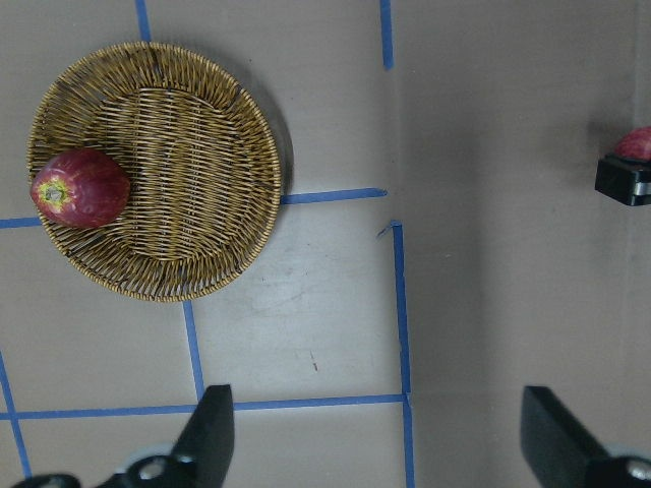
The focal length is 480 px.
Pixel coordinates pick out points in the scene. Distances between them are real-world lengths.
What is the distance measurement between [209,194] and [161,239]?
0.072m

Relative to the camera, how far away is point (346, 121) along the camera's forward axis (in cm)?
47.5

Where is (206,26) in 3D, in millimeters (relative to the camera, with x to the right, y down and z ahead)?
(-123, -210, 458)

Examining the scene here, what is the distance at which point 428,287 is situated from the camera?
512 millimetres

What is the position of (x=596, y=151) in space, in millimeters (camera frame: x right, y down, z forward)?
(261, -92, 472)

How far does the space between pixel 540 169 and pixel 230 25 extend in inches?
13.27

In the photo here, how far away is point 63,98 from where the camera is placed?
1.495 ft

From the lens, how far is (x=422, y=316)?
20.45 inches

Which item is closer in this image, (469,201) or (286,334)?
(469,201)

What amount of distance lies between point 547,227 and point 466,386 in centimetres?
19.7

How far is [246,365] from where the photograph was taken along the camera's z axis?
1.775 ft

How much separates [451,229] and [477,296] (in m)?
0.080

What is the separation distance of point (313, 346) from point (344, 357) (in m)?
0.037

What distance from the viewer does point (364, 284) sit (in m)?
0.514

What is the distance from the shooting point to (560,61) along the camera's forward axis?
453 millimetres

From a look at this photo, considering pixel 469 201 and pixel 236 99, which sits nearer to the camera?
pixel 236 99

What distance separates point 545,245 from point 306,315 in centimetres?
26.5

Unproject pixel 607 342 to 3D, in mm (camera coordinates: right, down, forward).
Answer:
(300, 108, 520)

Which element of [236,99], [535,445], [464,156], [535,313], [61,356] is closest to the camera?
[535,445]

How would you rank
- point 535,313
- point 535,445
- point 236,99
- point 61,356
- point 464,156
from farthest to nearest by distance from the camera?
point 61,356, point 535,313, point 464,156, point 236,99, point 535,445

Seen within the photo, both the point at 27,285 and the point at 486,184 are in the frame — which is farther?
the point at 27,285

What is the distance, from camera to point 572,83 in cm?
45.8

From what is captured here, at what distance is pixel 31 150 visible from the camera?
46.4cm
